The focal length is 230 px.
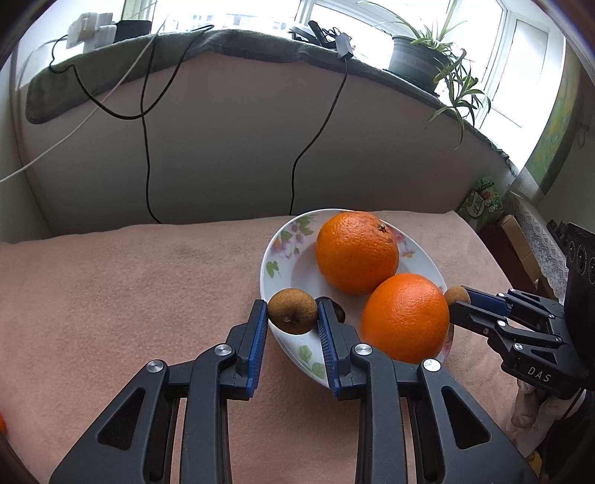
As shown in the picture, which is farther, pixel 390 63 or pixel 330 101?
pixel 390 63

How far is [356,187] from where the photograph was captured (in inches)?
17.49

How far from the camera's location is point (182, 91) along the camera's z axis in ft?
0.695

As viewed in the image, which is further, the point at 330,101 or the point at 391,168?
the point at 391,168

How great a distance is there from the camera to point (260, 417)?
11.8cm

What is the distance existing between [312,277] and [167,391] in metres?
0.149

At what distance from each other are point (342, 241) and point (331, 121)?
248 millimetres

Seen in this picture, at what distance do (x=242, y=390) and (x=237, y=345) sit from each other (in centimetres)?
2.0

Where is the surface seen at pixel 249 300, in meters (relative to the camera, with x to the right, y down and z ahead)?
(-0.034, 0.041, 0.174)

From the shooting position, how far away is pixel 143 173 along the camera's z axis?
0.270m

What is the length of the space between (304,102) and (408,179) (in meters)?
0.329

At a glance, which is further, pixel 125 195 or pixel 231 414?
pixel 125 195

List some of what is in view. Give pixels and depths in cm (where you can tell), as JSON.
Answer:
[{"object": "white flowered plate", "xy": [280, 261], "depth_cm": 17.6}, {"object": "potted plant", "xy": [420, 59]}, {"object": "brown kiwi", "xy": [293, 310], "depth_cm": 10.9}, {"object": "pink cloth", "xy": [131, 298], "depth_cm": 14.6}]

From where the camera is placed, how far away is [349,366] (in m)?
0.072

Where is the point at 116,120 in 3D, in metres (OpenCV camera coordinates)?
(-0.234, -0.168, 0.198)

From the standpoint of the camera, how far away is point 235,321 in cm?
15.9

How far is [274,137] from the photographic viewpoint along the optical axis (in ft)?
1.018

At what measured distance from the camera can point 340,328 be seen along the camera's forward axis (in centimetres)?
9.1
